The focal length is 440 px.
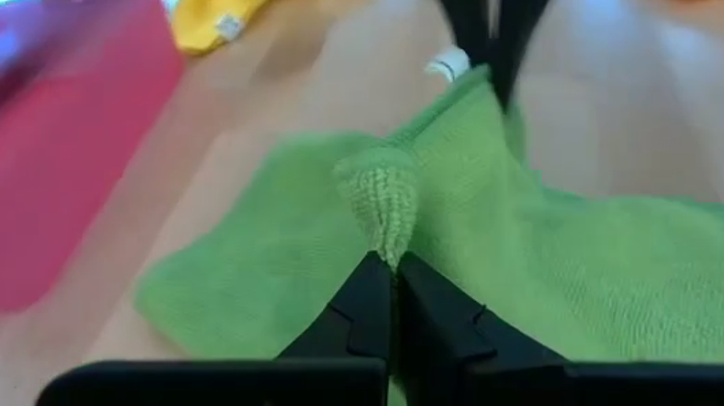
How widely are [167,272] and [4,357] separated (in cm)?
9.0

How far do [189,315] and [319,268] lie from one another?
0.06m

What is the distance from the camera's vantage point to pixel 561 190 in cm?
22.1

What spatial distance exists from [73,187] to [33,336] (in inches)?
3.44

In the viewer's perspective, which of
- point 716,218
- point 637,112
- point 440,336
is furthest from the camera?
point 637,112

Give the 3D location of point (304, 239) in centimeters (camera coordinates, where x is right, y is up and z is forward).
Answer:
(-2.8, -1.8, 21.6)

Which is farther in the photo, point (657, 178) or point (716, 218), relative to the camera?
point (657, 178)

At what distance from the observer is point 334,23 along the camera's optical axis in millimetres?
383

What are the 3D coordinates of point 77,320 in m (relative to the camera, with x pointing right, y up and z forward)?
(-0.144, -0.060, 0.218)

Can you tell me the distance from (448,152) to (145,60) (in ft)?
0.90

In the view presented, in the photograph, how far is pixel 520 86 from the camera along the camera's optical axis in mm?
286

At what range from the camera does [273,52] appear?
0.37 meters

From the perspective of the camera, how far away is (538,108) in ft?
0.88

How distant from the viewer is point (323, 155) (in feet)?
0.85

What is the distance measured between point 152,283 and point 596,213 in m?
0.21

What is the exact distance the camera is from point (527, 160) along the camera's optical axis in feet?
0.79

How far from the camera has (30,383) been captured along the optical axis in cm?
19.9

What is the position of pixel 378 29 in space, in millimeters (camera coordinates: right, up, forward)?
(13, 143, 364)

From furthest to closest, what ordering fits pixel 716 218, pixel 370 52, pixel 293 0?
1. pixel 293 0
2. pixel 370 52
3. pixel 716 218

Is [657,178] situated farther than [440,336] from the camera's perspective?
Yes

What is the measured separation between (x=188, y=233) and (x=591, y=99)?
0.816 feet

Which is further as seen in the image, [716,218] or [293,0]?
[293,0]

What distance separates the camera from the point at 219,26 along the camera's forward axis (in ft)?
1.26
